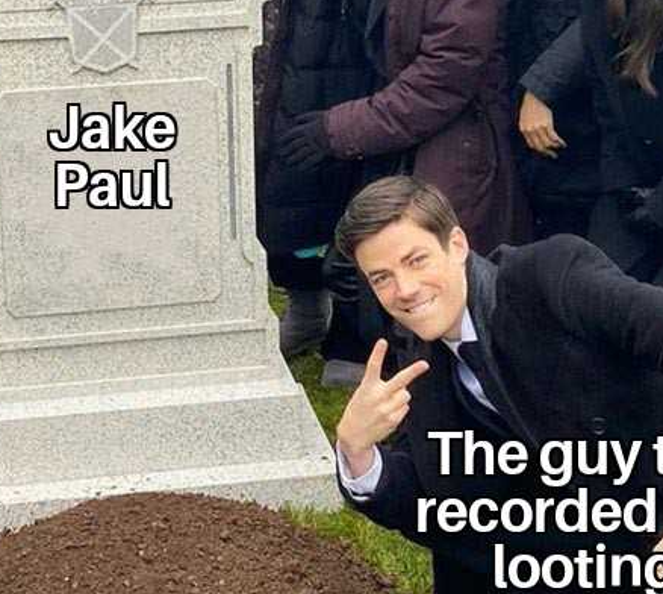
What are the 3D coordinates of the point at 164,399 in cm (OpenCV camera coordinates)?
(-47, 29, 469)

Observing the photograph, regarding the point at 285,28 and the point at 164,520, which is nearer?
the point at 164,520

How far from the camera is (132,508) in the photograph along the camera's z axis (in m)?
3.97

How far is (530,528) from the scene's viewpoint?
3571mm

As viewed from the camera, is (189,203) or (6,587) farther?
(189,203)

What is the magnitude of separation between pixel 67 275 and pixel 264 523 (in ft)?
3.41

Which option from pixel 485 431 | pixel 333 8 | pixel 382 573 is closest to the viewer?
pixel 485 431

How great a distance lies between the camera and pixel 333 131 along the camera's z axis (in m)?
5.04

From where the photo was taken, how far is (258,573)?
3.74 m

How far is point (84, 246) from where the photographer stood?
461 centimetres

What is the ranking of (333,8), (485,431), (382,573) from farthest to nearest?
(333,8), (382,573), (485,431)

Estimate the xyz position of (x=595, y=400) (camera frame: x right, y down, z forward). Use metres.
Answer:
(0.52, 0.20, 3.26)

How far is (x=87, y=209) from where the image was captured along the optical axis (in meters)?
4.57

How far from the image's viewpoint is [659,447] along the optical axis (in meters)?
3.20

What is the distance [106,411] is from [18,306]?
14.8 inches

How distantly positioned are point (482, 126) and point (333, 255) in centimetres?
78

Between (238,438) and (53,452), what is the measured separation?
0.51 meters

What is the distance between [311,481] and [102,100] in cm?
119

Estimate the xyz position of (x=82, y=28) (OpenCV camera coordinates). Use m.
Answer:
(-0.66, -0.71, 4.43)

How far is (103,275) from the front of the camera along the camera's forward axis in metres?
4.65

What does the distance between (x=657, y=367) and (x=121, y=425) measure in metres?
1.93

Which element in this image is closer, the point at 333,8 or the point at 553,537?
the point at 553,537

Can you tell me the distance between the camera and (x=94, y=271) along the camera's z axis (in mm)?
4636
